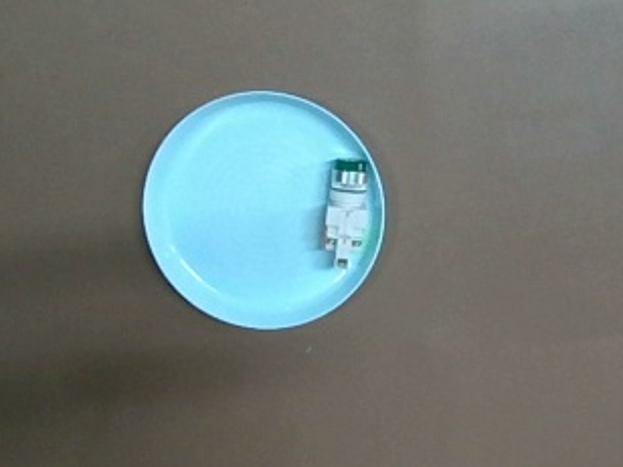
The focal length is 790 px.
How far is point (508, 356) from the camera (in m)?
0.642
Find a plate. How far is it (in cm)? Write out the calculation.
Pixel: (235, 191)
Edge pixels: (144, 210), (383, 210)
Apparent span = 383 - 144 = 239 px
Real span ≈ 18.4 cm
Depth = focal length * real span / apparent span = 790 * 18.4 / 239 = 60.8 cm
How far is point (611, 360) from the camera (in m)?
0.642
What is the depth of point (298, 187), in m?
0.610
